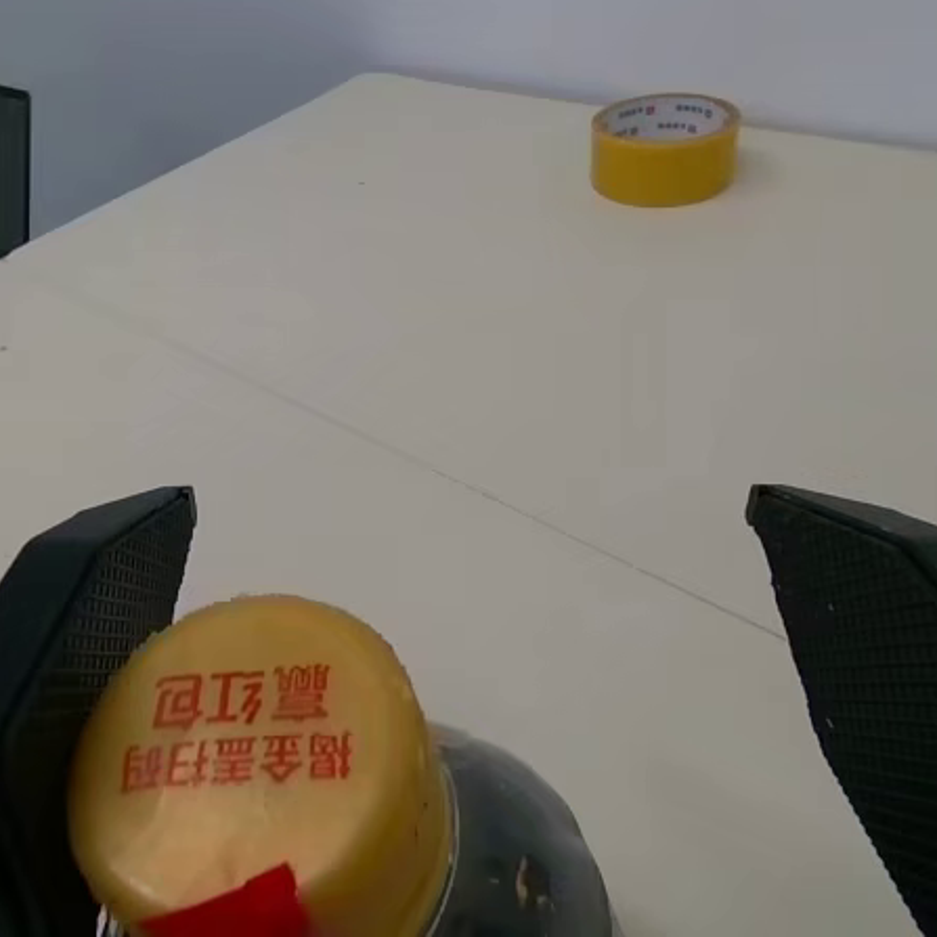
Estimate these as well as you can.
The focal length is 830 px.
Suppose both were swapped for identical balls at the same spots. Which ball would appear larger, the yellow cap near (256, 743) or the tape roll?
the yellow cap

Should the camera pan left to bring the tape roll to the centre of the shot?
no

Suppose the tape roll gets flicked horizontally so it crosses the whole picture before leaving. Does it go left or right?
left

